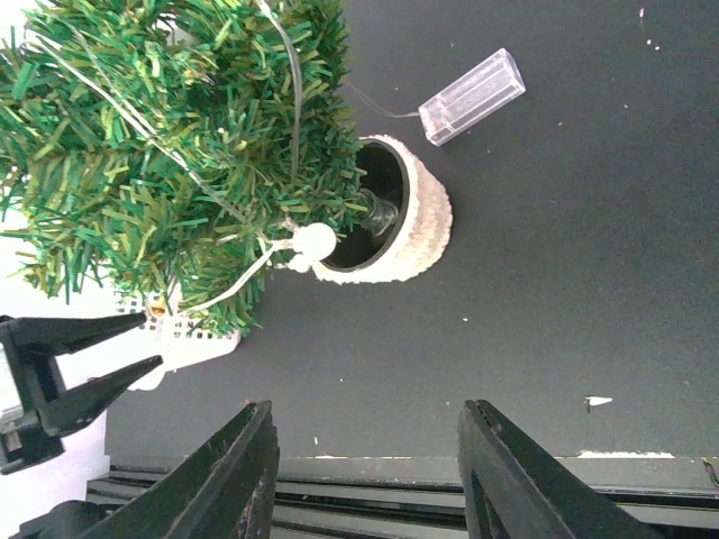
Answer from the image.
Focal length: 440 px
The camera depth at the spot at pixel (586, 400) is 9.9 inches.
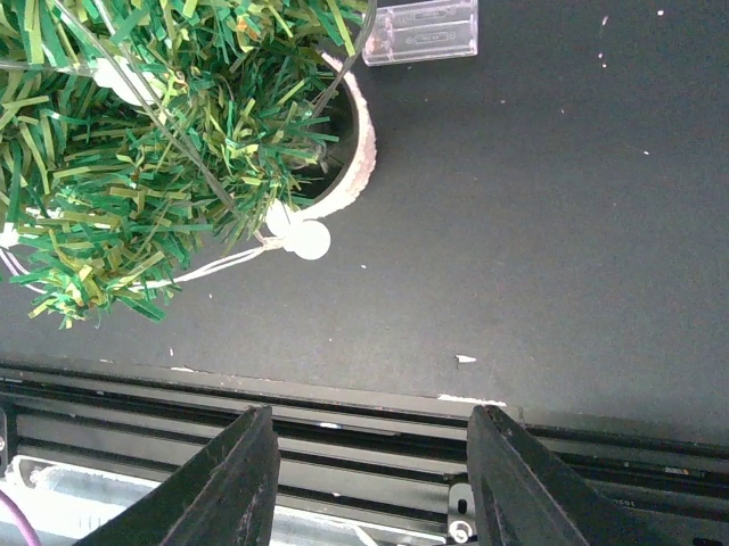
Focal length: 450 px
The camera depth at the spot at pixel (416, 393) is 12.7 inches.
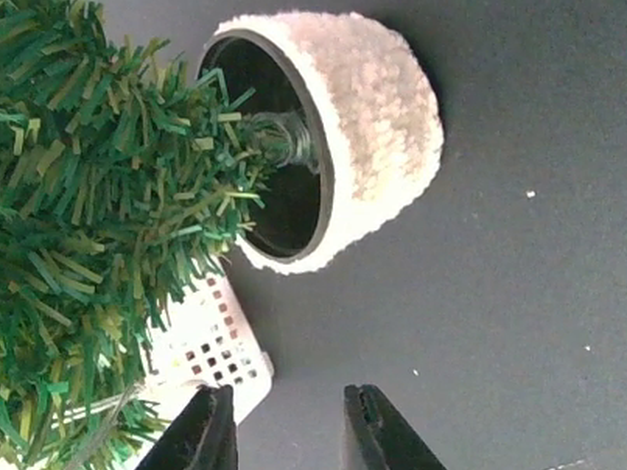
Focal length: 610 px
The camera depth at the spot at pixel (579, 287) is 9.0 inches.
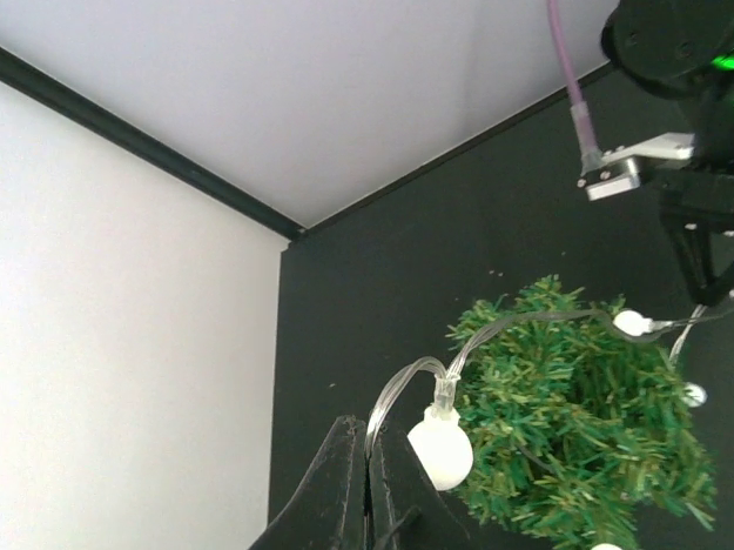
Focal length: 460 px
The camera depth at the spot at pixel (583, 464) is 10.3 inches.
